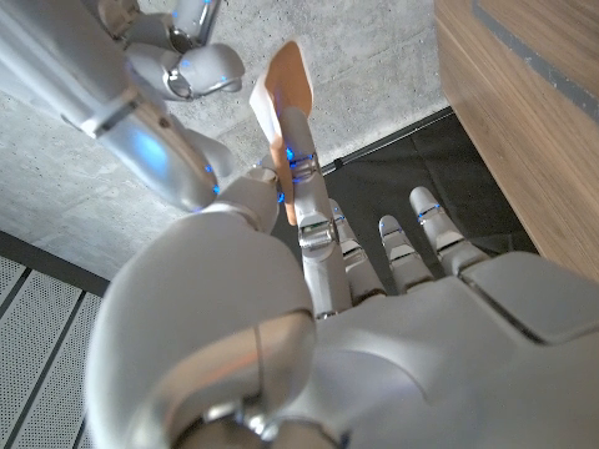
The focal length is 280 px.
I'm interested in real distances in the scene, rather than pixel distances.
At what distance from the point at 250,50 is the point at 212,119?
199mm

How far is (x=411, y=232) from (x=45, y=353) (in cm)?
128.1

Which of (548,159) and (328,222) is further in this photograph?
(548,159)

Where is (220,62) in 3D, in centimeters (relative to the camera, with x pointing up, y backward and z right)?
(6.9, -13.7, -3.6)

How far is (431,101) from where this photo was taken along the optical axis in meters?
0.728

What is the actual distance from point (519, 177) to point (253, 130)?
642 millimetres

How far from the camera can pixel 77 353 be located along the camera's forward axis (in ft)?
3.752

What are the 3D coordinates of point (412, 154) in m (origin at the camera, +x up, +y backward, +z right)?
(0.170, -0.704, 0.298)

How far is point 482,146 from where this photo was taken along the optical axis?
20.51 inches

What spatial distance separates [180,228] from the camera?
0.208 ft

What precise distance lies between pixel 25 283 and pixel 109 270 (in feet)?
0.803

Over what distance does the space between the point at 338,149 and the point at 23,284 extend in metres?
1.195

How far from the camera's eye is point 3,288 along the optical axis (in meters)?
1.052

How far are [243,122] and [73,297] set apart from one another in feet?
3.300

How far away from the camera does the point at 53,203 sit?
1016 mm

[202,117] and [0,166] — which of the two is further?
[0,166]

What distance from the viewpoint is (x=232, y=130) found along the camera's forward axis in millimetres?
806

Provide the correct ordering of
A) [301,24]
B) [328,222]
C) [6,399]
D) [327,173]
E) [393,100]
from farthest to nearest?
[6,399] > [327,173] > [393,100] > [301,24] > [328,222]

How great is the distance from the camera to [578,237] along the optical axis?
289 millimetres

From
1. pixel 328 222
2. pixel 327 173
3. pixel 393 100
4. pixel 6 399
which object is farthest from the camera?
pixel 6 399

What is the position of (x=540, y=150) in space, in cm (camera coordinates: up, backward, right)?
(8.6, -32.0, 30.5)

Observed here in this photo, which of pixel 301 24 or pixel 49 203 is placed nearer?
pixel 301 24

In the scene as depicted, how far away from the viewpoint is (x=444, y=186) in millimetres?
605
